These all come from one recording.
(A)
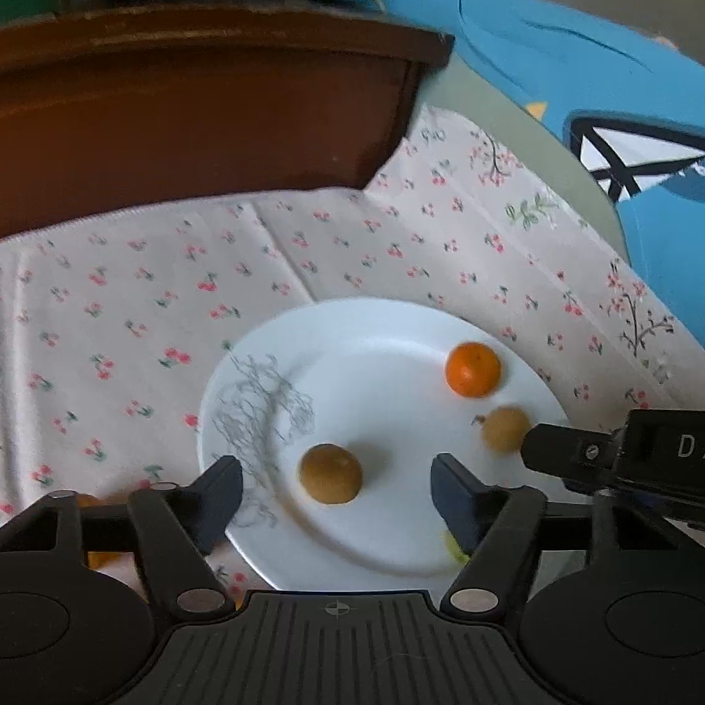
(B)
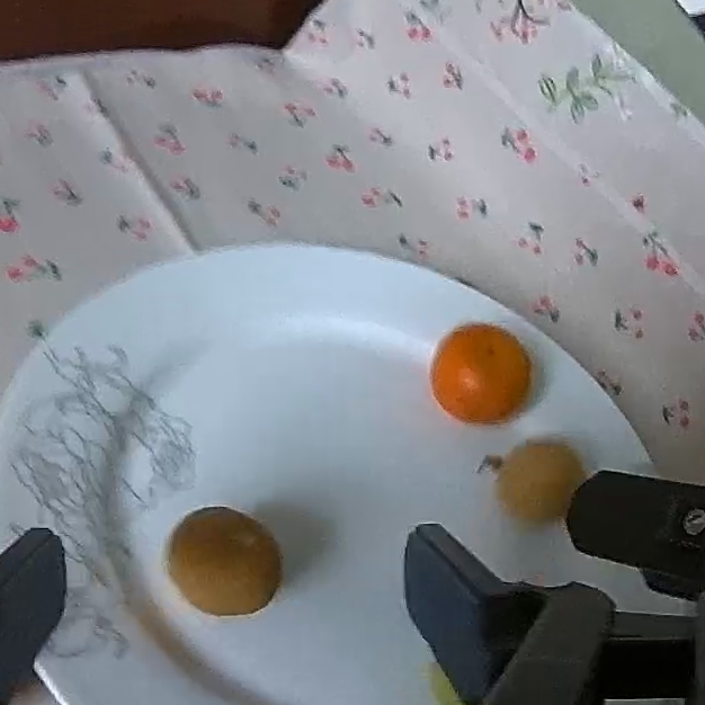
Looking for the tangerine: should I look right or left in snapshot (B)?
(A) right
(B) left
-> A
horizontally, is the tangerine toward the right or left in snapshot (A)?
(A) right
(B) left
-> A
